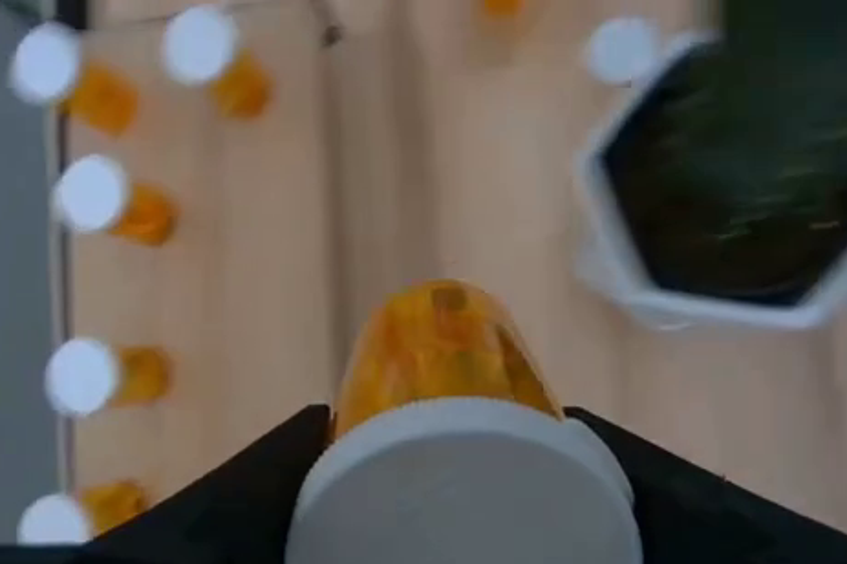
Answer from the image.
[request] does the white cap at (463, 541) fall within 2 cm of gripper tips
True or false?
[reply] false
